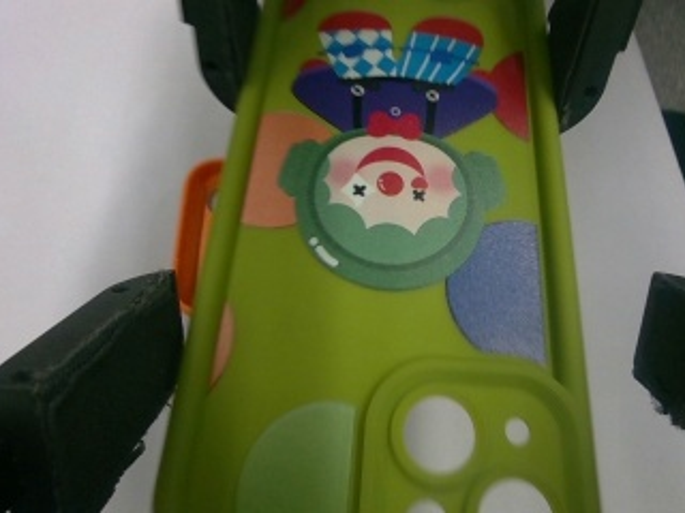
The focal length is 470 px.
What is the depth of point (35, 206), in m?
0.223
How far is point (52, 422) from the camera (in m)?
0.053
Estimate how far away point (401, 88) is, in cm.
10.1
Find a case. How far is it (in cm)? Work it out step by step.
Position in the image: (375, 321)
Edges: (206, 256), (572, 256)
Apparent span = 572 - 206 = 366 px
Real span ≈ 6.9 cm
Distance from the camera = focal length × real span / apparent span = 470 × 6.9 / 366 = 8.9 cm
